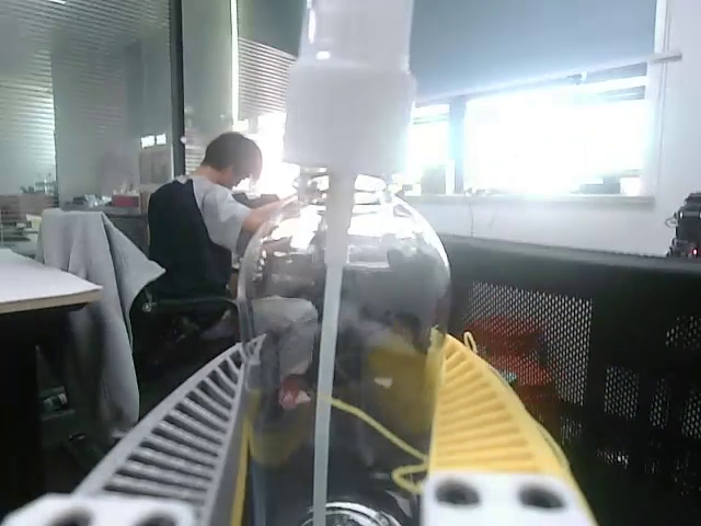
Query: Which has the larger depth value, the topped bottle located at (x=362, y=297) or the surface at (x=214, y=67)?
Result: the surface at (x=214, y=67)
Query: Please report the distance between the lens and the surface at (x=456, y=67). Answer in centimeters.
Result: 258.3 cm
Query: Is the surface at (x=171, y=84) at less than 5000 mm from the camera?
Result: yes
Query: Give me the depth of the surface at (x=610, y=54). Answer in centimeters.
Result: 206.5 cm
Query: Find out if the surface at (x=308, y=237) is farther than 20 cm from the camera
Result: no
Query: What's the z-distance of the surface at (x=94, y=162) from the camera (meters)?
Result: 2.707 m
